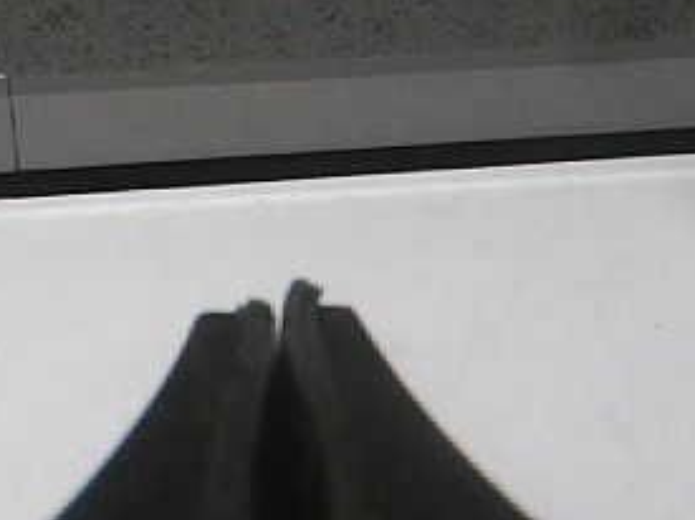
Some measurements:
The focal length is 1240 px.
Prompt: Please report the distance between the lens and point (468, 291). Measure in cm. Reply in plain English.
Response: The depth of point (468, 291) is 46.9 centimetres.

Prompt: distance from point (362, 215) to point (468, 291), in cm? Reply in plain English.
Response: A straight line from point (362, 215) to point (468, 291) would be 6.8 centimetres long.

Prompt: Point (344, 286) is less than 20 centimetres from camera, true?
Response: no

